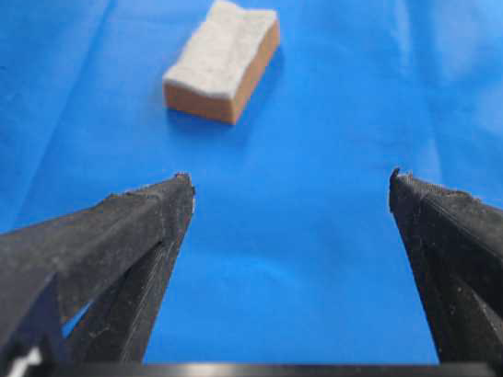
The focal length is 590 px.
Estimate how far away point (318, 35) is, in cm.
51.0
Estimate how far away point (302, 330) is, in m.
0.339
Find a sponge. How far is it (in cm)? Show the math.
Pixel: (224, 60)
Opposite edges: (188, 41), (260, 80)
Apparent span = √((260 - 188)² + (80 - 41)²) = 82 px
True span ≈ 6.3 cm
Distance from the camera = focal length × true span / apparent span = 590 × 6.3 / 82 = 45.3 cm
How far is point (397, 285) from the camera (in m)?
0.357
